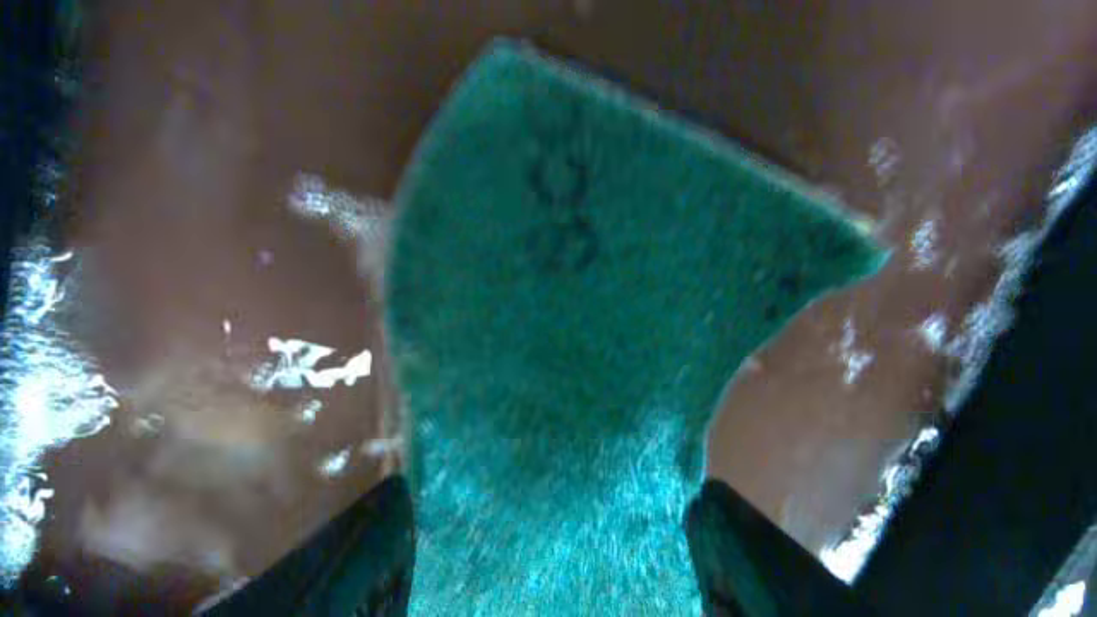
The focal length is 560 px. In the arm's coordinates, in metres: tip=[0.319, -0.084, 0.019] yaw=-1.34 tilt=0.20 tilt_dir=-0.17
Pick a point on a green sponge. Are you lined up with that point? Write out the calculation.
Green sponge: at (614, 251)
Spot straight below the gripper: (541, 442)
Offset right in the image ≈ 0.014 m
Offset up in the image ≈ 0.040 m
Image right, in the arm's axes = (cos(yaw), sin(yaw)) = (cos(-1.34), sin(-1.34)) = (0.229, -0.973)
Image up, in the arm's axes = (-sin(yaw), cos(yaw)) = (0.973, 0.229)
Move = offset right × image right + offset up × image up = 0.014 × (0.229, -0.973) + 0.040 × (0.973, 0.229) = (0.042, -0.004) m
Target = tip + move = (0.319, -0.084) + (0.042, -0.004) = (0.361, -0.088) m
Length of the move = √(0.042² + (-0.004)²) = 0.042 m
Lined up (within 0.02 m)? 0.042 ≥ 0.02, so no
